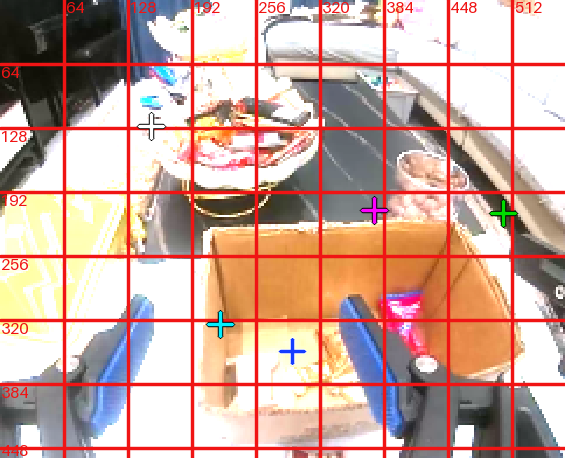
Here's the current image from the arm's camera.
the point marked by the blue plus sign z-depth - 13.0in
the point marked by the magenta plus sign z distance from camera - 20.4in
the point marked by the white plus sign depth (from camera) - 18.4in
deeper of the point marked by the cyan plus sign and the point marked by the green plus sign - the point marked by the green plus sign
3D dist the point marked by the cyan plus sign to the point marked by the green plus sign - 51.6in
